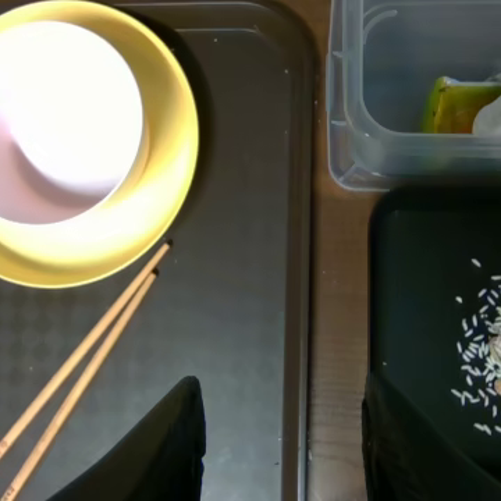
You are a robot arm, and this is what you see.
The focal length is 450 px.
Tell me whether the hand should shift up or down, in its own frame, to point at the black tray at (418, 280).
Down.
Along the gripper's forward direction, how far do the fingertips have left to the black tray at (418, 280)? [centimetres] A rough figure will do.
18 centimetres.
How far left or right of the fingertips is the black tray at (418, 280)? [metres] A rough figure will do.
Right 0.09 metres.
